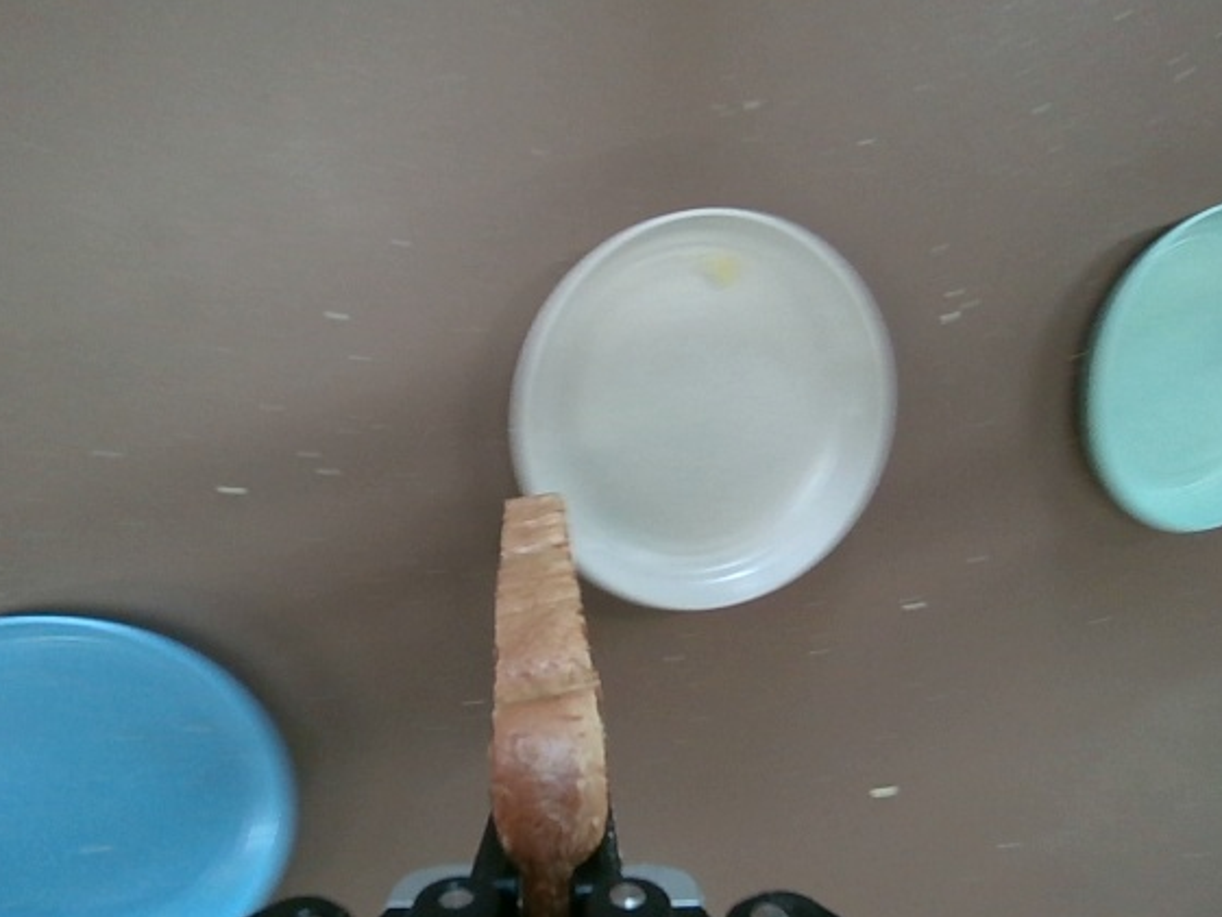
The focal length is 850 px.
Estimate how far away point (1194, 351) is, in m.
0.519
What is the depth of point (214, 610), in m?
0.393
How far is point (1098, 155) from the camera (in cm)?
47.4
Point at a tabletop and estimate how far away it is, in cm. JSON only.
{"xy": [231, 262], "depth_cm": 36.1}
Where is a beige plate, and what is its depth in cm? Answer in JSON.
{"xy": [702, 408], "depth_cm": 42.3}
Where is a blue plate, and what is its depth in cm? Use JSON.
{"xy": [77, 798], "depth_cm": 38.8}
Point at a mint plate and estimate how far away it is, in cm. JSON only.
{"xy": [1199, 367], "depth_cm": 52.3}
